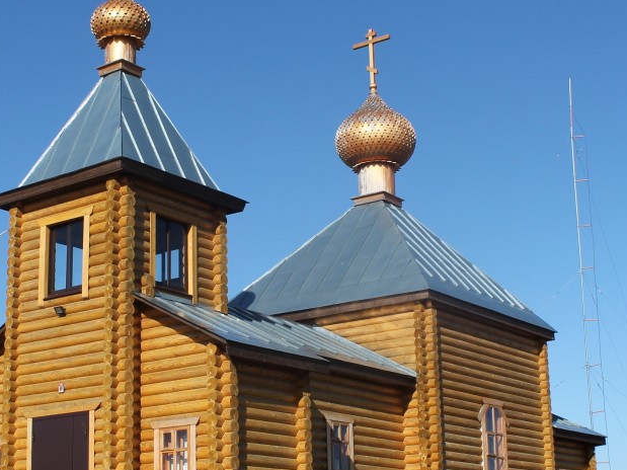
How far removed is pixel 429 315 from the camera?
23.3 metres

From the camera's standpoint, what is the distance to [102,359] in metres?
18.4

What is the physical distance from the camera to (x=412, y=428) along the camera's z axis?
2256 centimetres

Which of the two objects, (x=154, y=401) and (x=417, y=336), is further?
(x=417, y=336)

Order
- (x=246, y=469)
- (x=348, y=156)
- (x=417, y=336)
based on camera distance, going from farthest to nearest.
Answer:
(x=348, y=156) → (x=417, y=336) → (x=246, y=469)

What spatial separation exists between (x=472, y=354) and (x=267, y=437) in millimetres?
7458

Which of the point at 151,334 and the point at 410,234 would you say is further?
the point at 410,234

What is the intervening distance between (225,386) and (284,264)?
9.91m

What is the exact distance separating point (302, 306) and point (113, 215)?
7.31 metres

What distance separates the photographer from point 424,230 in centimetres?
2811

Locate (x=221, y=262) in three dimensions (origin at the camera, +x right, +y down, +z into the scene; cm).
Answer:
(-163, 49, 2085)

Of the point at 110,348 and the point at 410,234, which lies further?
the point at 410,234

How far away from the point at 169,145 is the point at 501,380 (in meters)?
9.44

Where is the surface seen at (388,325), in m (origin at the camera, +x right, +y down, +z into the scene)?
(1.50, 1.82, 23.74)

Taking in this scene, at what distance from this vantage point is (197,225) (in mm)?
20442

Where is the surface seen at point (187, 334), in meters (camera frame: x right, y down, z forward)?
(-1.94, 1.54, 18.12)

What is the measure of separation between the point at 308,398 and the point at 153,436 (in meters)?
2.64

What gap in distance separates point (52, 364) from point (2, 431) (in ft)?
4.81

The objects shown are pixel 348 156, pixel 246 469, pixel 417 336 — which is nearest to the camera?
pixel 246 469

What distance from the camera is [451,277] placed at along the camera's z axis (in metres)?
25.2

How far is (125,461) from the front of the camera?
17.8 m

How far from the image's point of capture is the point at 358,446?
21.2m

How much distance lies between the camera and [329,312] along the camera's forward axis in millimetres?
24694
